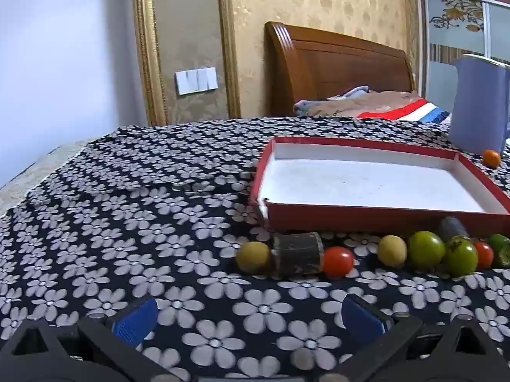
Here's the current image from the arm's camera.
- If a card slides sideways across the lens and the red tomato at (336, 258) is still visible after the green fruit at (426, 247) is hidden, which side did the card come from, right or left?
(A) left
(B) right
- (B)
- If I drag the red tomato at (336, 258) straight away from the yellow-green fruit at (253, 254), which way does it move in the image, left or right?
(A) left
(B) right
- (B)
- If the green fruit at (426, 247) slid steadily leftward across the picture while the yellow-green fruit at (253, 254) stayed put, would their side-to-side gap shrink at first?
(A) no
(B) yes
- (B)
